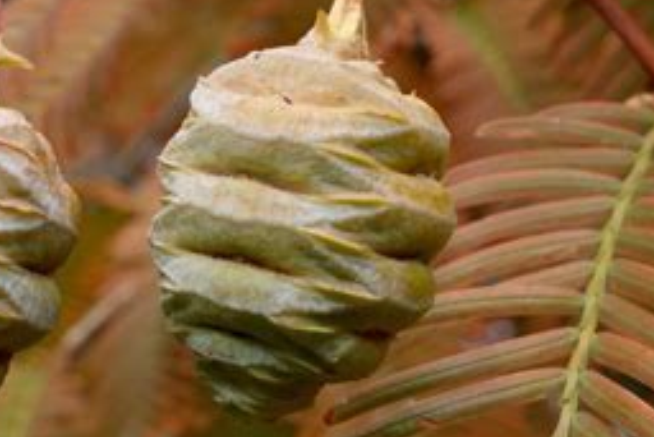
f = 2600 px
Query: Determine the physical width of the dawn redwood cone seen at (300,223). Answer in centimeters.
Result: Around 1.4 cm across.
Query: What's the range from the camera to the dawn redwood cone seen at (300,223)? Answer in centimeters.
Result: The camera is 13.4 cm from the dawn redwood cone seen at (300,223).
